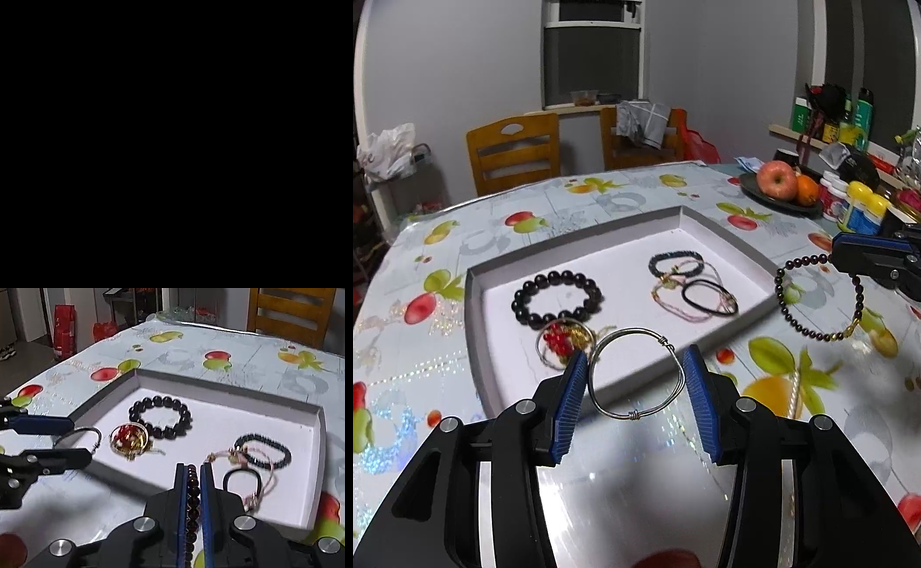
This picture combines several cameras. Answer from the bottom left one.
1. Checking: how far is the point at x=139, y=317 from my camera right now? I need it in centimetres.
253.3 centimetres
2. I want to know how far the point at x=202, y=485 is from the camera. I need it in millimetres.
105 millimetres
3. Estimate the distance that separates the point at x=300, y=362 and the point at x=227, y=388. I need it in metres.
0.245 metres
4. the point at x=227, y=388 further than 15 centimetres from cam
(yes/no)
Yes
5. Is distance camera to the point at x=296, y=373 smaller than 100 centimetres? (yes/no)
Yes
